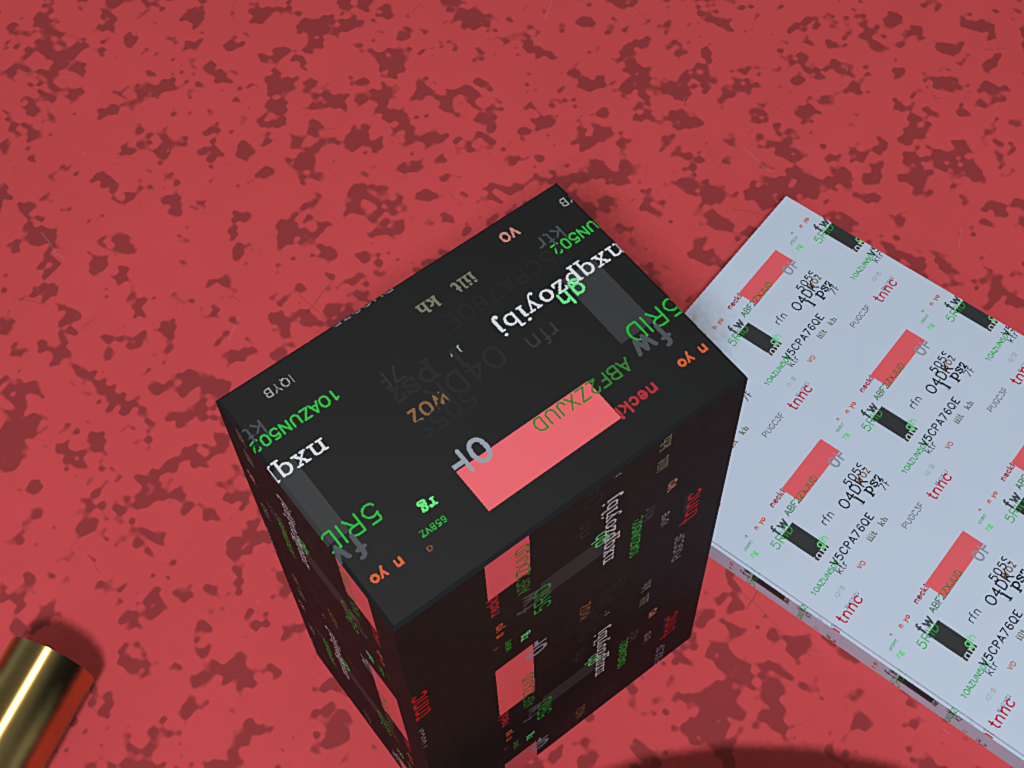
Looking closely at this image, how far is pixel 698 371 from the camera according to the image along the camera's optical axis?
1.069 feet

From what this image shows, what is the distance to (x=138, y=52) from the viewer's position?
1.917 feet

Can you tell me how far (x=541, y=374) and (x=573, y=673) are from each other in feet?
0.373

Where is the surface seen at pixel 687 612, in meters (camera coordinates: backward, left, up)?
(-0.439, -0.050, -0.065)

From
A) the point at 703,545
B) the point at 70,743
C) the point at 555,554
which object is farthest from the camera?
the point at 70,743

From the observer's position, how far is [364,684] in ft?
1.310

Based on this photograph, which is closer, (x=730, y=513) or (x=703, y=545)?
(x=703, y=545)

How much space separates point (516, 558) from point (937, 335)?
240 millimetres

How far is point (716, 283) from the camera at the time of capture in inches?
20.29

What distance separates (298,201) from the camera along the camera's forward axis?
54.8 centimetres

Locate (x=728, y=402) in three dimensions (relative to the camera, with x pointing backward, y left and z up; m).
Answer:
(-0.329, -0.046, -0.004)

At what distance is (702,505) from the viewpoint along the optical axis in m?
0.372

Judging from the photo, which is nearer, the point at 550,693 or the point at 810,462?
the point at 550,693

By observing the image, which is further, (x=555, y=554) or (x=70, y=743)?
(x=70, y=743)

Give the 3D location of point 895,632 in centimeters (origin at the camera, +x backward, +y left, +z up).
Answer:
(-45.4, -11.3, -7.3)

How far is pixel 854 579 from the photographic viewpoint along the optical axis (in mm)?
462

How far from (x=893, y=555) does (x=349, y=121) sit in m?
0.250

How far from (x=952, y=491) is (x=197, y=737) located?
9.48 inches

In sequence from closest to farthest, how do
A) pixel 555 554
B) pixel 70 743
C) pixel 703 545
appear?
pixel 555 554
pixel 703 545
pixel 70 743

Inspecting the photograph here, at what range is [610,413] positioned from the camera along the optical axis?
1.054 ft

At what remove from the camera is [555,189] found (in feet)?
1.148

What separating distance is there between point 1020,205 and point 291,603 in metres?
0.287

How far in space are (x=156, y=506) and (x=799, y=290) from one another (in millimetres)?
222
